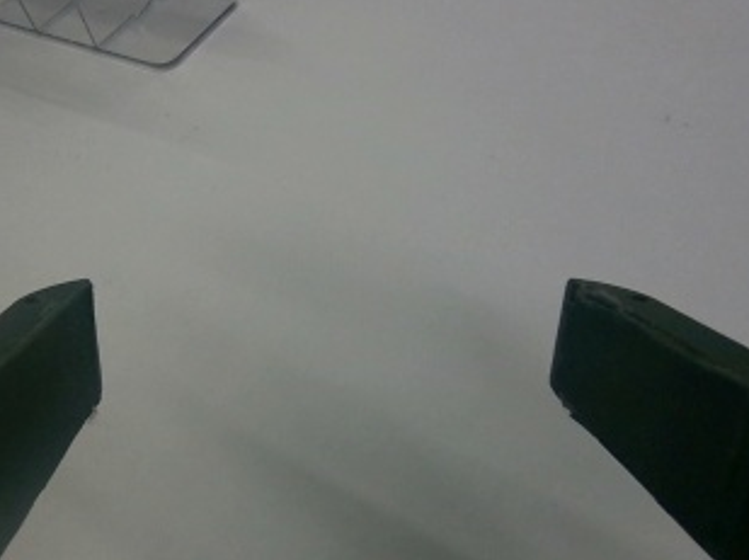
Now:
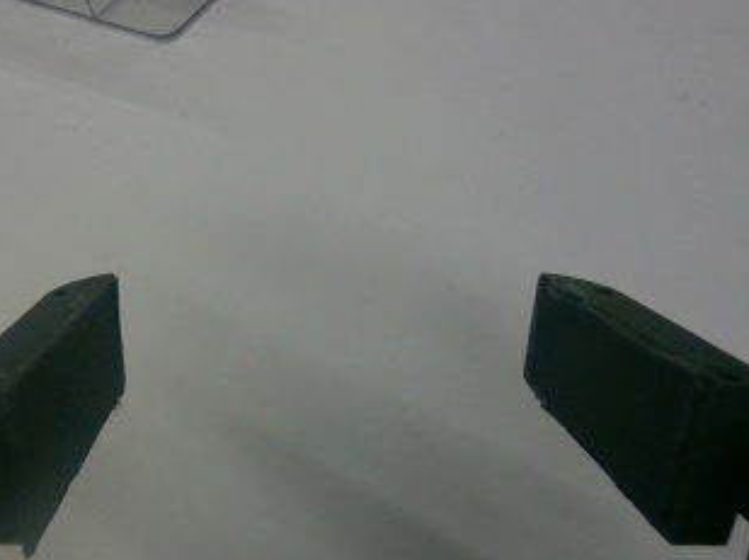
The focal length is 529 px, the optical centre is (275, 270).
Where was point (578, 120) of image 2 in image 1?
[566, 139]
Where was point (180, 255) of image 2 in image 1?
[181, 278]
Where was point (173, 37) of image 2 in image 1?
[172, 65]
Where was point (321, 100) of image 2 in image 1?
[316, 124]
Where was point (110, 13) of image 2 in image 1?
[110, 43]
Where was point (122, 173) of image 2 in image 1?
[124, 198]
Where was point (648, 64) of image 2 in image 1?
[633, 83]
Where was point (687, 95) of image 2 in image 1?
[672, 114]
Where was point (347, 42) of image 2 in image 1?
[341, 67]
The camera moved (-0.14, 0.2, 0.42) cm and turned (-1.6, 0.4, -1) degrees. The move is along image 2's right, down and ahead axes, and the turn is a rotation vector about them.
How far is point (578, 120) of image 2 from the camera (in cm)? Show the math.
Match in image 1: (566, 139)
Lens distortion: small
With the camera's turn undone = (566, 139) rotated by (1.6, -0.4, 1) degrees = (566, 129)
Parallax in x = 566 - 578 = -12 px
Pixels from centre = 566 - 275 = 291 px
Depth = (focal length × move right - pixels from centre × move ahead) / parallax = (529 × (-0.14) - 291 × 0.42) / (-12) = (-74.06 - 122.22) / (-12) = -196.28 / (-12) = 16.4 cm
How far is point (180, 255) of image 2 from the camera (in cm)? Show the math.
Match in image 1: (181, 278)
Lens distortion: small
With the camera's turn undone = (181, 278) rotated by (1.6, -0.4, 1) degrees = (177, 262)
Parallax in y = 262 - 255 = 7 px, too small to triangulate
Depth ≈ 16.2 cm
